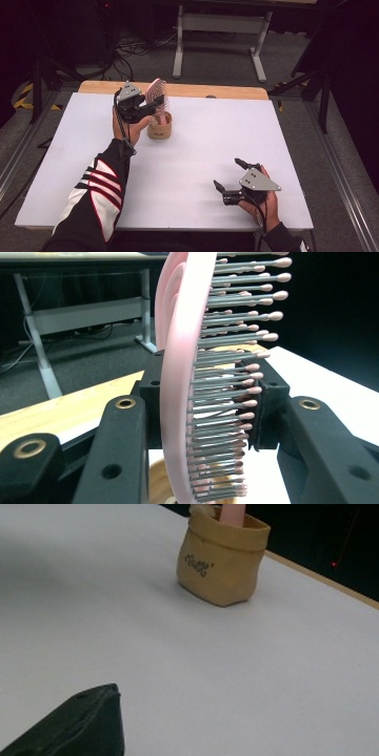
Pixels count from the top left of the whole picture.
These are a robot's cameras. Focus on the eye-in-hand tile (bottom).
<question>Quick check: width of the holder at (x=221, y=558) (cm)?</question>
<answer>~8.0 centimetres</answer>
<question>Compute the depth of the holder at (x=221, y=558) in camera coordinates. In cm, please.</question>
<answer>~29.5 centimetres</answer>
